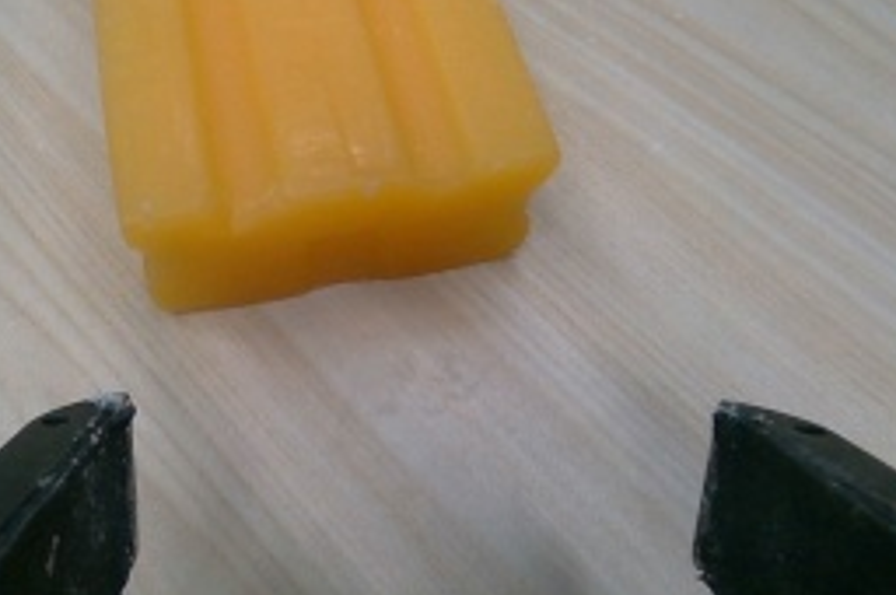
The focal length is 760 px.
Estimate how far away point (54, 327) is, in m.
0.142
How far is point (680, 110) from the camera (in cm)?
16.4
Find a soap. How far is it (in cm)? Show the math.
Position in the image: (334, 152)
Endpoints: (110, 139), (535, 92)
Apparent size = sqrt((535 - 110)^2 + (139 - 92)^2) = 428 px
True size ≈ 7.1 cm
Depth = focal length * true size / apparent size = 760 * 7.1 / 428 = 12.6 cm
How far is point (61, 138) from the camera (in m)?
0.158
